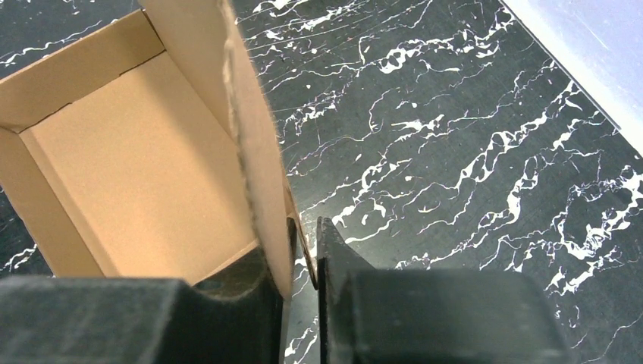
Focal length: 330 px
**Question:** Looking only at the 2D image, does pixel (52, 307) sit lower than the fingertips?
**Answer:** Yep

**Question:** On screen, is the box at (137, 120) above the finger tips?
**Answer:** Yep

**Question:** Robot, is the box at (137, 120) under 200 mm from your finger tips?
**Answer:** Nope

